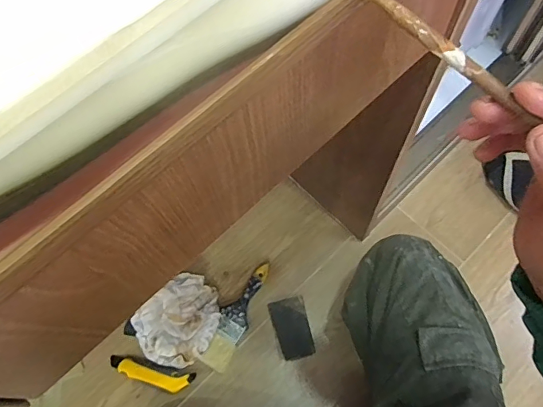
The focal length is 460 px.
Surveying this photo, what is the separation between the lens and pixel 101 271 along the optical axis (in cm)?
26.7

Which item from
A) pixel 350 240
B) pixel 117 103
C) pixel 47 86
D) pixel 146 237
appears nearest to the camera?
pixel 47 86

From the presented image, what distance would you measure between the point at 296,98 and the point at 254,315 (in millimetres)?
693

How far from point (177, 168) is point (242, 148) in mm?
53

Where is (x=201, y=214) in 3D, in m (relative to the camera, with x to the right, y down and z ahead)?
(-0.048, 0.008, 0.316)

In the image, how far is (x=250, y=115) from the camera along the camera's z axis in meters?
0.27

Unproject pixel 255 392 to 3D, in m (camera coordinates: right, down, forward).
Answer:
(-0.031, 0.364, 0.877)

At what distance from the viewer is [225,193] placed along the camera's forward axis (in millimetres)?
323

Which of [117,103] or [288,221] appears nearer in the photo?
[117,103]

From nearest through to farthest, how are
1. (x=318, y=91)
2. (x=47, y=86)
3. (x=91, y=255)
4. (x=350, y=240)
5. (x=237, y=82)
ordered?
(x=47, y=86) → (x=237, y=82) → (x=91, y=255) → (x=318, y=91) → (x=350, y=240)

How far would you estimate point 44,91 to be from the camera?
14.2 centimetres

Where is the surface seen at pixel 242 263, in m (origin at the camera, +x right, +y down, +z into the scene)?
(-0.063, 0.128, 0.972)

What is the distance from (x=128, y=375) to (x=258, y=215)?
0.41m

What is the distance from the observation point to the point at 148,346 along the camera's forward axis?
0.91 metres

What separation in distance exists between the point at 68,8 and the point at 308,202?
87.7cm

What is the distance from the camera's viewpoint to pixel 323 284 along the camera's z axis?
0.95 meters

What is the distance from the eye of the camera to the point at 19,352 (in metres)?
0.27

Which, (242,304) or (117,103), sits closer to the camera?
(117,103)

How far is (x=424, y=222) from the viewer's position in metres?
1.02

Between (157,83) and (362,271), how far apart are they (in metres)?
0.66

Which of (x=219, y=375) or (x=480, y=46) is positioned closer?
(x=219, y=375)

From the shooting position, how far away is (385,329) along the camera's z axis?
68.2 cm

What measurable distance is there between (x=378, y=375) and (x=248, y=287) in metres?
0.36
